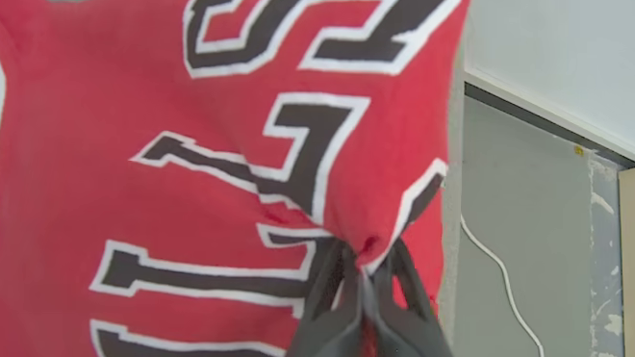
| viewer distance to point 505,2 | 58.4 cm |
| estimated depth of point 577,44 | 61.7 cm |
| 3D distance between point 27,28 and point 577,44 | 62.4 cm |
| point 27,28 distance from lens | 22.8 cm |
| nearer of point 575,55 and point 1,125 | point 1,125 |
